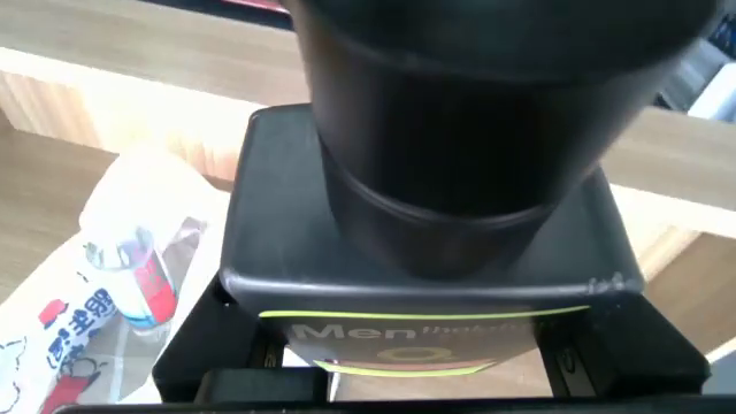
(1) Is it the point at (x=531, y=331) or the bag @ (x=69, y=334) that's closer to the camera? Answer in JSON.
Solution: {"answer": "point at (x=531, y=331)"}
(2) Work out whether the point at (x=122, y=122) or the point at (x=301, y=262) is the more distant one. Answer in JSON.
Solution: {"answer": "point at (x=122, y=122)"}
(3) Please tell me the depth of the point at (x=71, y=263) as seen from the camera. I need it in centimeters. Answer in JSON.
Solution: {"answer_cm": 41.9}
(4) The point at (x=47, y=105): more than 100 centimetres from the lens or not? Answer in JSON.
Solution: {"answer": false}
